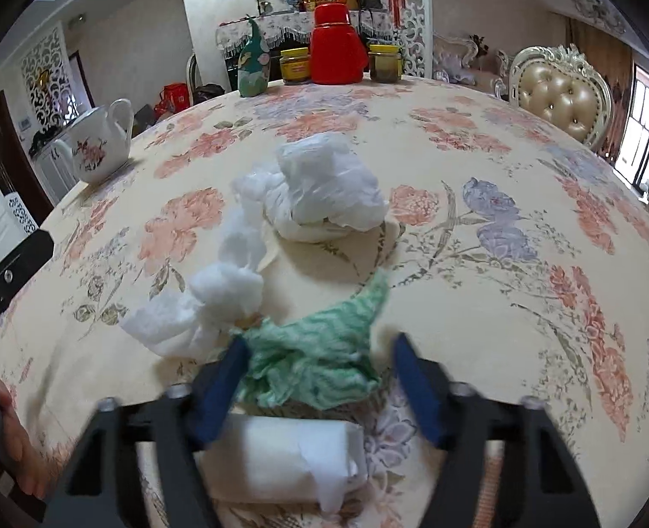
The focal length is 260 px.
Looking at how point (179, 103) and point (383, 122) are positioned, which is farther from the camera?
point (179, 103)

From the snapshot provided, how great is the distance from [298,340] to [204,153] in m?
0.337

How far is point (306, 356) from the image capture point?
10.3 centimetres

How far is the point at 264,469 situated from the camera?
2.75 inches

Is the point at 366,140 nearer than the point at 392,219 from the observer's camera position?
No

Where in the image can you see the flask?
[336,44]

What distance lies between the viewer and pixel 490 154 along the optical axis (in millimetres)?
271

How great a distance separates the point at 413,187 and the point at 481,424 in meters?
0.207

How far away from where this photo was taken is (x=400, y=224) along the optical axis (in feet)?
0.624

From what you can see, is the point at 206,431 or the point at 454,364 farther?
the point at 454,364

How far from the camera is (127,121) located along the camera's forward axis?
33.0 cm

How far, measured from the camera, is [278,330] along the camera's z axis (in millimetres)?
111

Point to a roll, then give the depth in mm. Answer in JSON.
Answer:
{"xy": [278, 461], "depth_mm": 71}

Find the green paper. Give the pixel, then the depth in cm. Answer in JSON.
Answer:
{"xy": [318, 354], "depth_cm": 10.2}

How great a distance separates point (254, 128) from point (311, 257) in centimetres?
30.4

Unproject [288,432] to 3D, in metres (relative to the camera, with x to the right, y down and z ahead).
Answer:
(-0.013, 0.060, 0.080)

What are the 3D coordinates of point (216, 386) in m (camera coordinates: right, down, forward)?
(-0.037, 0.041, 0.078)

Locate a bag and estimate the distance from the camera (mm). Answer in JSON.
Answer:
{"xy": [326, 192], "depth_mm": 140}

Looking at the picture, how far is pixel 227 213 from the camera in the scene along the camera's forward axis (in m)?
0.219

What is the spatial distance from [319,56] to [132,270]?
0.654m

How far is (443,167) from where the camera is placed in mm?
246
